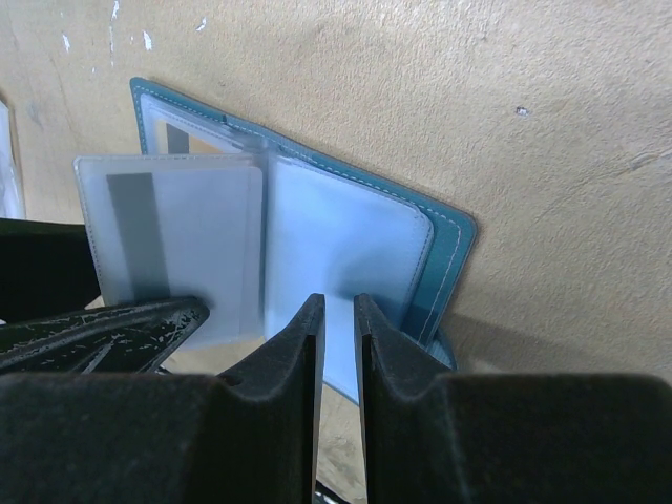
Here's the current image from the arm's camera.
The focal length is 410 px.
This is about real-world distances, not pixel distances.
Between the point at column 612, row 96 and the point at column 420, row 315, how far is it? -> 8.2 centimeters
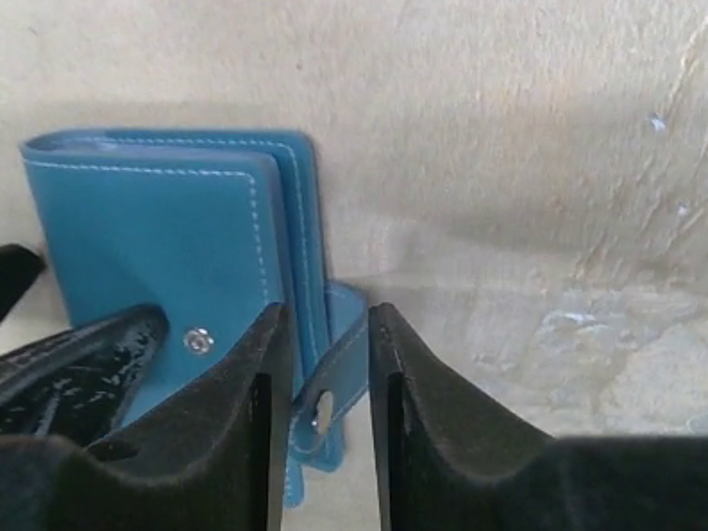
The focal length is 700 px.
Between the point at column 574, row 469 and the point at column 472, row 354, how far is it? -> 15.0 centimeters
